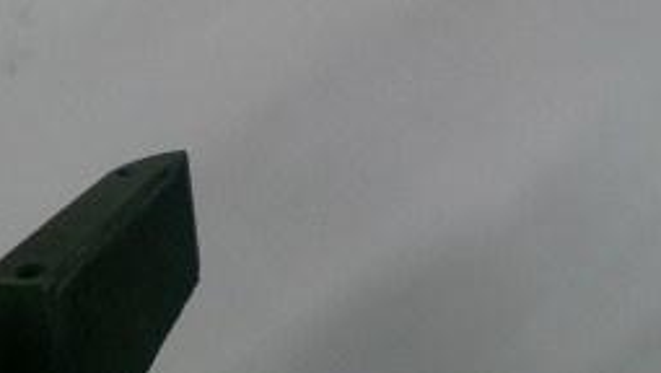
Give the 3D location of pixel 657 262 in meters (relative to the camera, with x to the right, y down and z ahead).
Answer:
(0.077, 0.018, 0.127)

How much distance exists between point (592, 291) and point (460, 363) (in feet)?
0.115

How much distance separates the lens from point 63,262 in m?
0.068

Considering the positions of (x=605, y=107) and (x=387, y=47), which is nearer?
(x=605, y=107)

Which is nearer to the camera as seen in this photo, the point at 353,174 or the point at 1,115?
the point at 353,174

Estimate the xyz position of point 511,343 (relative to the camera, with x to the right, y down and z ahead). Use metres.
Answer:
(0.042, 0.036, 0.128)

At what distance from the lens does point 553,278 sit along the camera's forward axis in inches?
5.19

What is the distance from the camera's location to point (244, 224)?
0.159 meters

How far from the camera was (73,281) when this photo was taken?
0.221ft

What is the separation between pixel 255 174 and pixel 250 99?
0.088 ft

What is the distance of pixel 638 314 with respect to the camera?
0.124m

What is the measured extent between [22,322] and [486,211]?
0.107 metres

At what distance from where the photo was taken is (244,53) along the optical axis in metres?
0.186

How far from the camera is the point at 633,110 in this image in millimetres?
144

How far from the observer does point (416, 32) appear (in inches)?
6.78

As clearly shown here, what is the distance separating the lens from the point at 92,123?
0.619ft

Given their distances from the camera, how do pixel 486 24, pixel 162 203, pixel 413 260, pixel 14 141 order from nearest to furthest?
1. pixel 162 203
2. pixel 413 260
3. pixel 486 24
4. pixel 14 141

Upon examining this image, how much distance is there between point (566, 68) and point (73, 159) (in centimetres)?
15.2

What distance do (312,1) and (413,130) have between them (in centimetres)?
6.3

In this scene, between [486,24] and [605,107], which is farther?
[486,24]

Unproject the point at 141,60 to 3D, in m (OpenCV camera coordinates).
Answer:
(-0.064, -0.043, 0.195)

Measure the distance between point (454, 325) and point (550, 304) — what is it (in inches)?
0.90

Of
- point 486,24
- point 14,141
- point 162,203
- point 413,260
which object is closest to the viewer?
point 162,203
